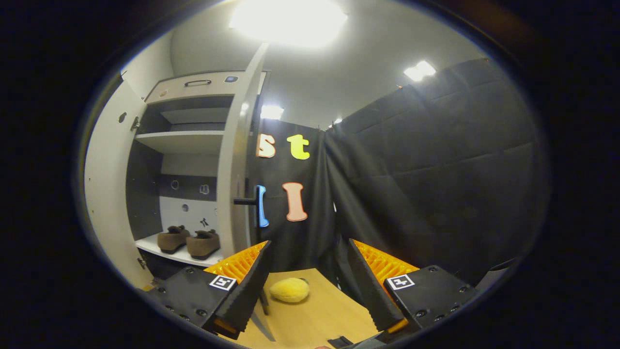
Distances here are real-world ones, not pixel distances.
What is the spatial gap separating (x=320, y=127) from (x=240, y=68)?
1.146 m

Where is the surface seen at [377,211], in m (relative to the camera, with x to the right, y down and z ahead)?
(0.364, 0.204, 0.782)

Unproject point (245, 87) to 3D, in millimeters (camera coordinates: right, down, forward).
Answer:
(-92, -145, 168)

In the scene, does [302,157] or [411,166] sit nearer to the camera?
[411,166]

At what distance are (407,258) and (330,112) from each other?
1626 millimetres

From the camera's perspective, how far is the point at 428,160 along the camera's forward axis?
536mm

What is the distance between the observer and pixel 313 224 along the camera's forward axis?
3.613 feet

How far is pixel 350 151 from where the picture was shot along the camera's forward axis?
3.355 feet

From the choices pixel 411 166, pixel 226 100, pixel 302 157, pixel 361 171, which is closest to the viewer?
pixel 226 100

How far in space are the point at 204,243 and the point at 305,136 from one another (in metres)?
1.168

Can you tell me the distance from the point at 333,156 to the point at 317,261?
955mm

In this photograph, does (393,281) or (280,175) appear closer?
(393,281)

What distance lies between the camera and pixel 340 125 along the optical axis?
1.170 m

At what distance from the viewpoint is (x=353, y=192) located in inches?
38.56

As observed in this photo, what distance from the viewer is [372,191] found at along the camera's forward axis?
32.09 inches

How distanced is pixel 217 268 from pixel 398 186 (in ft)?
2.567

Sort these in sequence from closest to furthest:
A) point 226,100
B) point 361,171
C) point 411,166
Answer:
point 226,100, point 411,166, point 361,171

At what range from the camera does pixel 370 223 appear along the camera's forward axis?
84.1 centimetres

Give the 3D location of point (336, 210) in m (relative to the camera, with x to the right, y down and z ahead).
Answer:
(0.190, 0.269, 1.126)

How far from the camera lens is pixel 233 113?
0.520 feet

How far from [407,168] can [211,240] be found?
88.6cm

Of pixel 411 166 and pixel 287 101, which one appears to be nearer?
pixel 411 166

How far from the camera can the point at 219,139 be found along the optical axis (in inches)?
16.08
